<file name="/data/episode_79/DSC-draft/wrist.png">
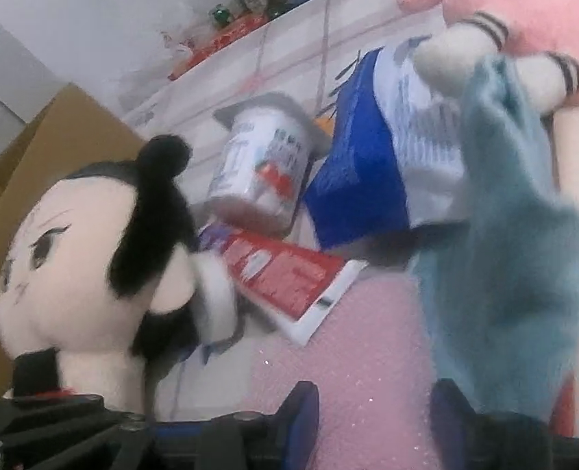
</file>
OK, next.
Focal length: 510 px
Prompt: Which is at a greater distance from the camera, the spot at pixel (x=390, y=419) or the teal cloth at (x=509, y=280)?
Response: spot at pixel (x=390, y=419)

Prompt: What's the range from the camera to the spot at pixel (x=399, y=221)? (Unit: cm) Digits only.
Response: 20.2

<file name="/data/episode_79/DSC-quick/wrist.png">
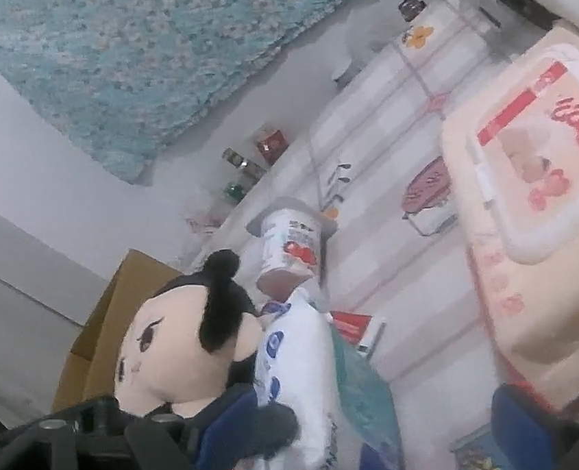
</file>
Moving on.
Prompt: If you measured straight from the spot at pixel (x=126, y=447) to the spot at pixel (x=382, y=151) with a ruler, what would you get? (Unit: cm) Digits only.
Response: 39.6

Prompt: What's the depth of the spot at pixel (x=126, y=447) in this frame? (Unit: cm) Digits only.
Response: 8.6

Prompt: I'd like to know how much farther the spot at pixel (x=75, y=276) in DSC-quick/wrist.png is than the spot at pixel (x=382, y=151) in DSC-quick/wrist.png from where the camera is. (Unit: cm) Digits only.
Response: 120.8

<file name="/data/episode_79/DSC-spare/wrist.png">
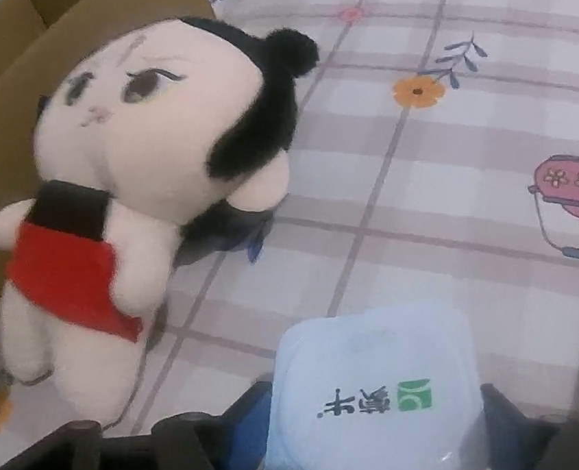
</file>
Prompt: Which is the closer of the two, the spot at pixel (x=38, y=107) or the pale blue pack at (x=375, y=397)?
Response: pale blue pack at (x=375, y=397)

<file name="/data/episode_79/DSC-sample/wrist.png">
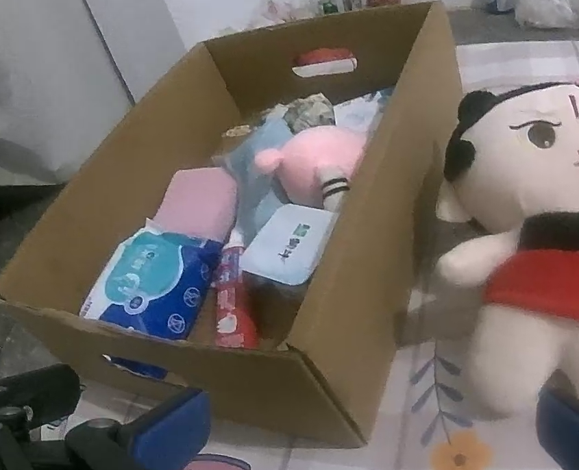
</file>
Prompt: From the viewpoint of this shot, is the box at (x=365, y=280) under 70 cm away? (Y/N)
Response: Y

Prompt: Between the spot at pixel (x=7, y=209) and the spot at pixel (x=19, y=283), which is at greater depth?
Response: spot at pixel (x=7, y=209)

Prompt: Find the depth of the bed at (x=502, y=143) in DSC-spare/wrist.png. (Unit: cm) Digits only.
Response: 28.9

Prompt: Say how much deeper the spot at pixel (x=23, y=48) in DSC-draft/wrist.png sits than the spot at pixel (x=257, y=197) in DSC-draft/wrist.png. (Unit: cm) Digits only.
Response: 105.5

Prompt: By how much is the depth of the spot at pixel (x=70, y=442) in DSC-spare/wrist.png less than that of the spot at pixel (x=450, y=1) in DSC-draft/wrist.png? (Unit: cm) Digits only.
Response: 11.3

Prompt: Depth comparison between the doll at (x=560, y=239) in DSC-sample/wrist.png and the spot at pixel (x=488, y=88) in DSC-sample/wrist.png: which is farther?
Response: spot at pixel (x=488, y=88) in DSC-sample/wrist.png

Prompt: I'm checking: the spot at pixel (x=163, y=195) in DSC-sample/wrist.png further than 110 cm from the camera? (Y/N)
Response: N

